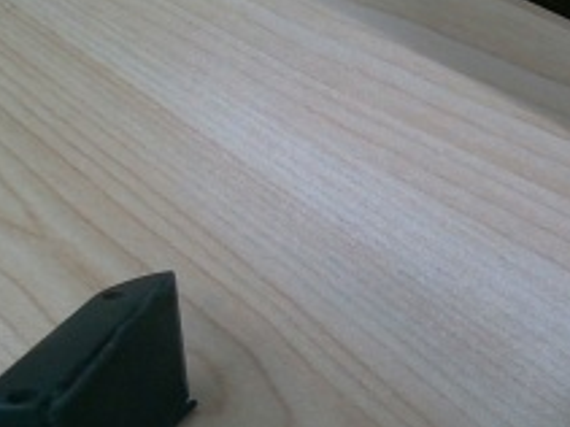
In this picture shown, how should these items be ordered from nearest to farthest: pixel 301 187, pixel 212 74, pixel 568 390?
pixel 568 390 → pixel 301 187 → pixel 212 74

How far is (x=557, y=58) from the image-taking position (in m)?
0.13

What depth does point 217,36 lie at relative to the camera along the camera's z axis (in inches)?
5.92

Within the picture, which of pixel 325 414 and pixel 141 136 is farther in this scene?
pixel 141 136

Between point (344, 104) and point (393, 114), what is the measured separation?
1.1 cm

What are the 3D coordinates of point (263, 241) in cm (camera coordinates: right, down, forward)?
(-0.4, 0.6, 11.7)

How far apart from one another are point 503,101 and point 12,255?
0.11 m

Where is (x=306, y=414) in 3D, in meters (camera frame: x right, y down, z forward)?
(0.004, 0.034, 0.097)

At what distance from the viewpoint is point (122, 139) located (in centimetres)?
13.6

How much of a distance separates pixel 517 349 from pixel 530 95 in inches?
2.41

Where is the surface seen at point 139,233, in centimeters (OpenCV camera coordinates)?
(-2.8, 0.4, 12.2)

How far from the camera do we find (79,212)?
0.13 m

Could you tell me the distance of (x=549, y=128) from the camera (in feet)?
0.40

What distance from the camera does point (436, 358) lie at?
9.9 centimetres

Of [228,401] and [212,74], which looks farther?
[212,74]

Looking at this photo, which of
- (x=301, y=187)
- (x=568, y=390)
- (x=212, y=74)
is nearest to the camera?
(x=568, y=390)

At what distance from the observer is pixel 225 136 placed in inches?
5.23

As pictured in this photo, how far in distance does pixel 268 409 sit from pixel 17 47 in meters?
0.11

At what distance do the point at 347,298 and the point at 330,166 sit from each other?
31mm

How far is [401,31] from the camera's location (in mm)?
144

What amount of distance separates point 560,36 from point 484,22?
0.02 meters

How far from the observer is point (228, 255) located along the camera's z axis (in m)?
0.12

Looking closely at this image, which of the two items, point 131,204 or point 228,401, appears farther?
point 131,204
